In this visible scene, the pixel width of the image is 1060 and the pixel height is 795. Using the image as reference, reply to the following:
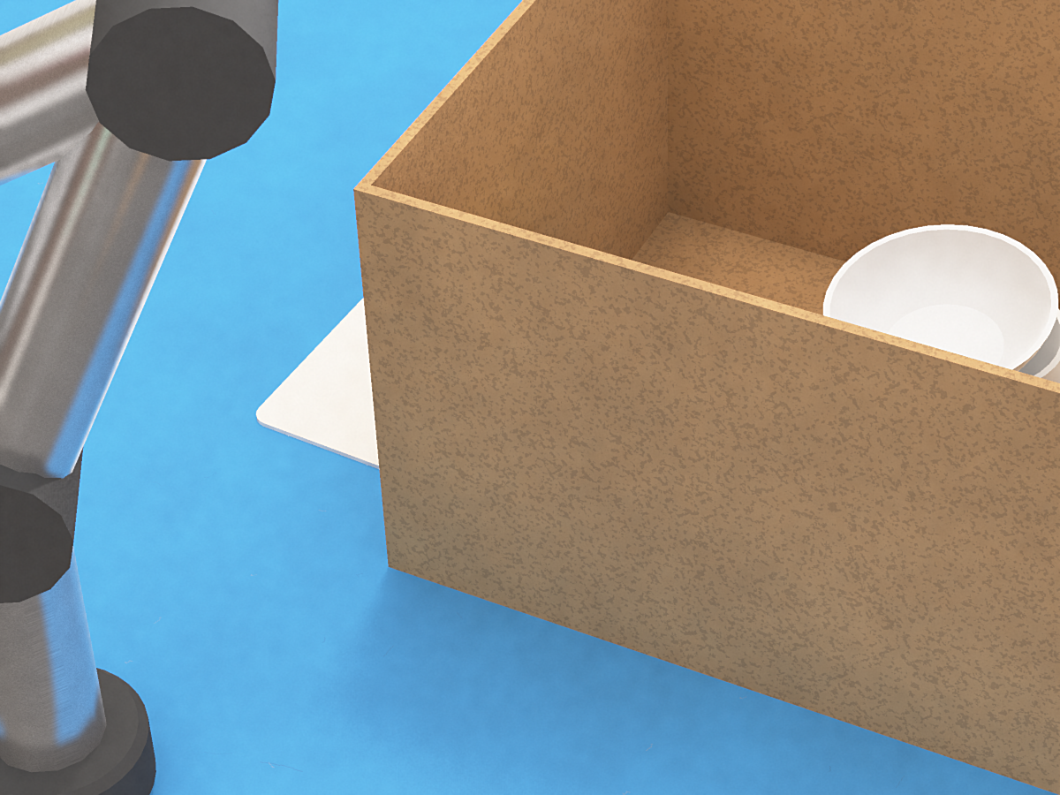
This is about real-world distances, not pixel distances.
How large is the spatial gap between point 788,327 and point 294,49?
23.99 inches

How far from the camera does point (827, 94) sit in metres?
1.497

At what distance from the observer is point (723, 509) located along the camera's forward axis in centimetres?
127.4

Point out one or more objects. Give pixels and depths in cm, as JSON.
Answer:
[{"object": "bowl", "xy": [950, 292], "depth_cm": 135.0}]

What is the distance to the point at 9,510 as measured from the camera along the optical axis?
3.793 feet

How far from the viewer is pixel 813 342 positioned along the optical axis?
119.1cm

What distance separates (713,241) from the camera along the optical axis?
1.575 meters

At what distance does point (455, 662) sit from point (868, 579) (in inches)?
8.06

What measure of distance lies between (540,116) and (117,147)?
0.376 m

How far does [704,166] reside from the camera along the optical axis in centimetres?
156.4

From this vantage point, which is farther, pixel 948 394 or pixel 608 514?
pixel 608 514

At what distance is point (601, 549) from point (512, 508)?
0.044 m

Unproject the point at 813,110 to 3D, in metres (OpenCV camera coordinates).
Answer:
(0.141, -0.143, 1.507)

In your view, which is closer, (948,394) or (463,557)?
(948,394)

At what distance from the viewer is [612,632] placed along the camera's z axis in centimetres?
135.8

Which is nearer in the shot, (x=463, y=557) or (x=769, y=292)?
(x=463, y=557)

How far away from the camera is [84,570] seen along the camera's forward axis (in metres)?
1.410

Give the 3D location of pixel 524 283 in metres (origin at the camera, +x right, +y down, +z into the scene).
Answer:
(-0.002, -0.047, 1.247)
